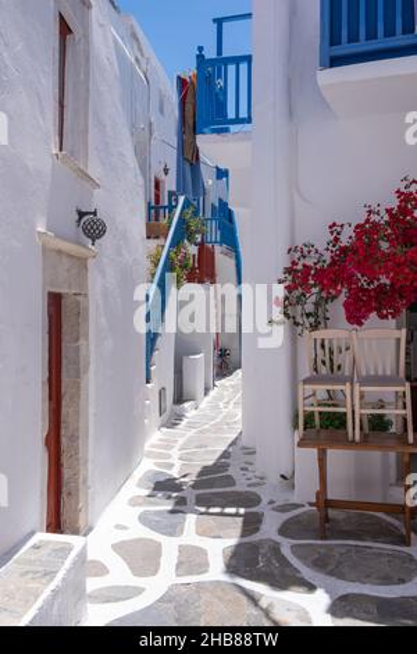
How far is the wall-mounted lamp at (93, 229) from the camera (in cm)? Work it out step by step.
Edge pixels: (77, 208), (99, 240)
Physical size ≈ 36.0 cm
Size in pixels = √((99 − 77)² + (240 − 208)²) = 39 px
Focal length ≈ 560 px
Distance from the camera = focal length × physical size ÷ size in pixels = 560 × 36.0 ÷ 39 = 516.9 cm
